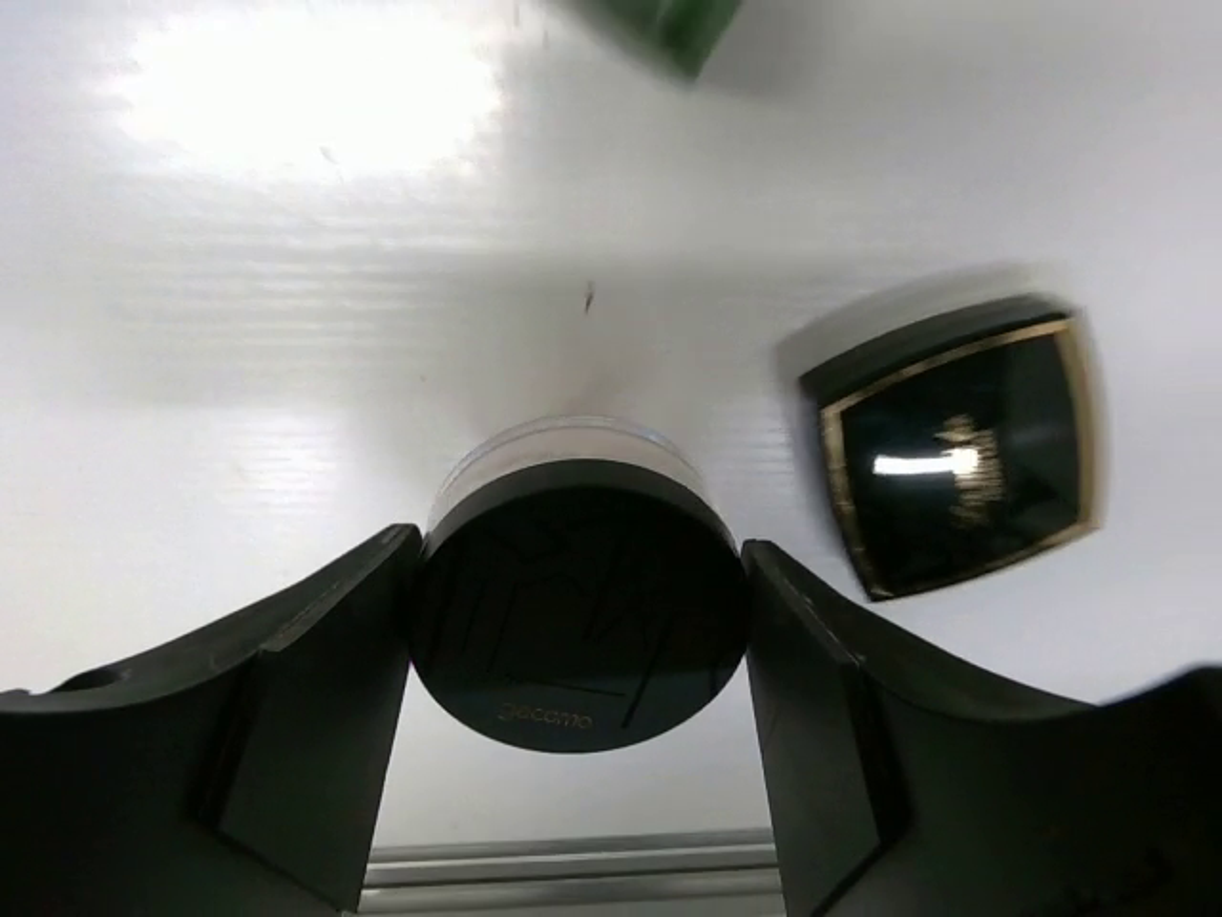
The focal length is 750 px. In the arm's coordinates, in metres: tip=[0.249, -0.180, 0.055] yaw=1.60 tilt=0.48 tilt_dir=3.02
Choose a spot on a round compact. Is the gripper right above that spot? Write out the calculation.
Round compact: at (583, 619)
Where the gripper would land: (580, 549)
Gap right in the picture ≈ 0.000 m
Gap up in the picture ≈ -0.001 m
Picture right, in the arm's axes = (cos(yaw), sin(yaw)) = (cos(1.60), sin(1.60)) = (-0.029, 1.000)
Picture up, in the arm's axes = (-sin(yaw), cos(yaw)) = (-1.000, -0.029)
Move = gap right × picture right + gap up × picture up = 0.000 × (-0.029, 1.000) + (-0.001) × (-1.000, -0.029) = (0.001, 0.000) m
Target = tip + move = (0.249, -0.180) + (0.001, 0.000) = (0.250, -0.180) m
Length of the move = √(0.001² + 0.000²) = 0.001 m
Lined up (within 0.02 m)? 0.001 < 0.02, so yes
